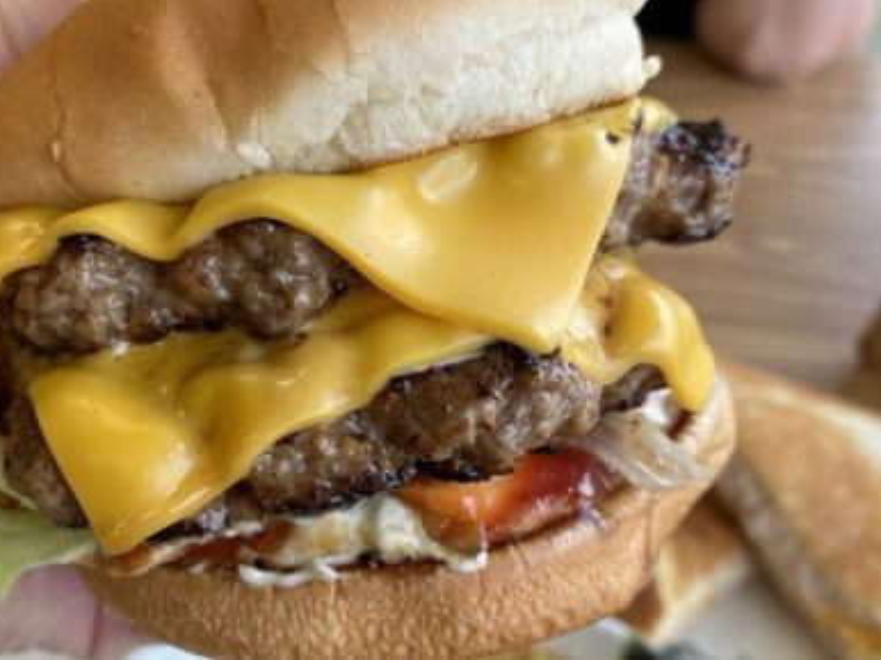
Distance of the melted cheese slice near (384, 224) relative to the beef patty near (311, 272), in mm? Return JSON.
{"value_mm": 13}
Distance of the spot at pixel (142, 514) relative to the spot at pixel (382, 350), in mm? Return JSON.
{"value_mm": 41}
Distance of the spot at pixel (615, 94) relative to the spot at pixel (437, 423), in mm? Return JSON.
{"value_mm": 56}
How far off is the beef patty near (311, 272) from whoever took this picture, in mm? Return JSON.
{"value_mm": 277}
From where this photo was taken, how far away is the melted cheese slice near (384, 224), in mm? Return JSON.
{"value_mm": 273}
